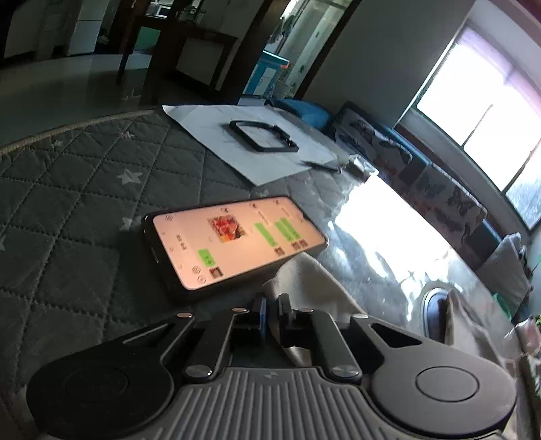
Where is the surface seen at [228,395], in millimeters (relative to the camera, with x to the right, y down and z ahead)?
(-11, 38, 51)

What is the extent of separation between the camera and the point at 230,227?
8.03 inches

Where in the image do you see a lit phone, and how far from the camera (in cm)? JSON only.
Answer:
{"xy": [237, 237], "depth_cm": 20.0}

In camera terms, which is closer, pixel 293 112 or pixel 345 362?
pixel 345 362

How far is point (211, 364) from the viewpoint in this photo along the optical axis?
6.3 centimetres

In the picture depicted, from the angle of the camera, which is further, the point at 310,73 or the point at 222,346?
the point at 310,73

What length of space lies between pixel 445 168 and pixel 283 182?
7.056 feet

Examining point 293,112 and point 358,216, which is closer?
point 358,216

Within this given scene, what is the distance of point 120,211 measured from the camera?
0.578ft

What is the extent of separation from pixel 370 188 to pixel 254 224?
0.340 meters

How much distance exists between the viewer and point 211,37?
185.7 centimetres

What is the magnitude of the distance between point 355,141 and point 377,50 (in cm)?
86.1

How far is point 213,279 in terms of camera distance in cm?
16.4

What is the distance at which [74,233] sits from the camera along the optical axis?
0.142m

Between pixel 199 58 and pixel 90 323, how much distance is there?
9.708ft

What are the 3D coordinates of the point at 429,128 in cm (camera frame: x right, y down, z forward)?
(154.3, -107.5, 194.3)

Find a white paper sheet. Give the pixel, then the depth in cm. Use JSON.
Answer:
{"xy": [216, 135], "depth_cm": 32.8}

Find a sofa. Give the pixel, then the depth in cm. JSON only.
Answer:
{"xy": [440, 190], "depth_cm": 147.9}

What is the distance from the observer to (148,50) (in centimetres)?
273.0

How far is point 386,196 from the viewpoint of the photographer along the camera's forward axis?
0.491 m
